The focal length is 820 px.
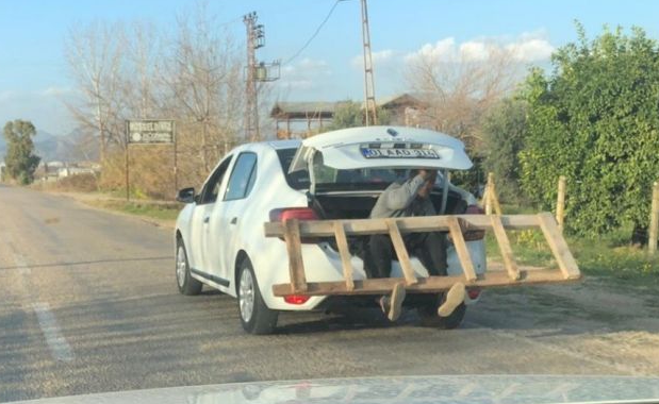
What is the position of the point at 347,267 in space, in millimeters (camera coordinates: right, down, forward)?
(142, 514, 6418)

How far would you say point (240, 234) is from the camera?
298 inches

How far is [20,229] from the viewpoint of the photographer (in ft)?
74.1

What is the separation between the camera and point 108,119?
53254mm

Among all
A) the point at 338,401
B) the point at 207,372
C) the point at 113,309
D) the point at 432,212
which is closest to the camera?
the point at 338,401

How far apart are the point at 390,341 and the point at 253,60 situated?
26.8m

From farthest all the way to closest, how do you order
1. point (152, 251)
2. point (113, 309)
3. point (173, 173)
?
point (173, 173) > point (152, 251) > point (113, 309)

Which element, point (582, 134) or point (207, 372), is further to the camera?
point (582, 134)

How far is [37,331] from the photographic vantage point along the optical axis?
786cm

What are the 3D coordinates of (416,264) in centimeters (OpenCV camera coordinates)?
(75, 53, 702)

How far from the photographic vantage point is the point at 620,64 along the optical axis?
42.6 ft

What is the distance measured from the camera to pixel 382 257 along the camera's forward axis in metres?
6.83

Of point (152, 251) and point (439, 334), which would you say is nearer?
point (439, 334)

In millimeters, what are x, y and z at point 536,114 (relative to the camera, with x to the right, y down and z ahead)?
(3681, -1566, 14550)

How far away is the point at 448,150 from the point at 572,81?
7.43 m

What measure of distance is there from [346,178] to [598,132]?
272 inches

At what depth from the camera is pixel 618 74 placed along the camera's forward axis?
42.4 ft

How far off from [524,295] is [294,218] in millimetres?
4403

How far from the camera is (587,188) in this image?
44.5 feet

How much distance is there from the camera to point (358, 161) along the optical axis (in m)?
6.80

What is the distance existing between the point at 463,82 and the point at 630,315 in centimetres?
3420

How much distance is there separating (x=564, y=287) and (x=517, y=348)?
3.84 metres

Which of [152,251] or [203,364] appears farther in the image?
[152,251]
